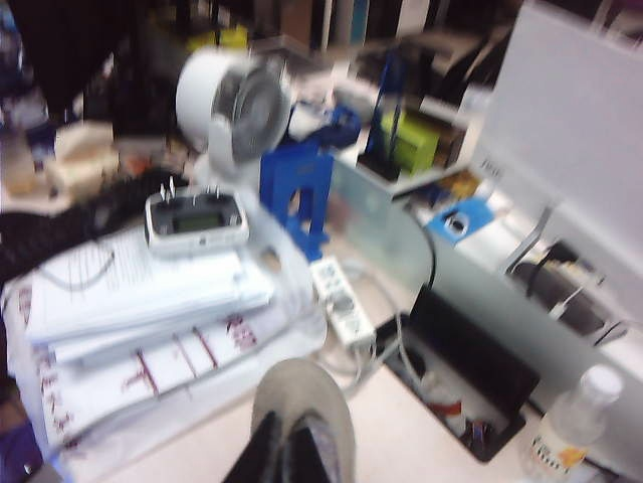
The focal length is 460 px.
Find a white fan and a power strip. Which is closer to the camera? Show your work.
White fan: pixel (233, 101), depth ≈ 88.6 cm
Power strip: pixel (352, 324), depth ≈ 76.4 cm
Comparison: 76.4 < 88.6
Closer to the camera: power strip
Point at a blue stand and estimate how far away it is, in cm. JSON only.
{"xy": [295, 168], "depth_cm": 86.0}
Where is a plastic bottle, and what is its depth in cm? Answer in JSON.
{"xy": [575, 422], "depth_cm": 56.2}
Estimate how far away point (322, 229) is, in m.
1.003
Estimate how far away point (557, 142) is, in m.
0.768
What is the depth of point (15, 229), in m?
0.915
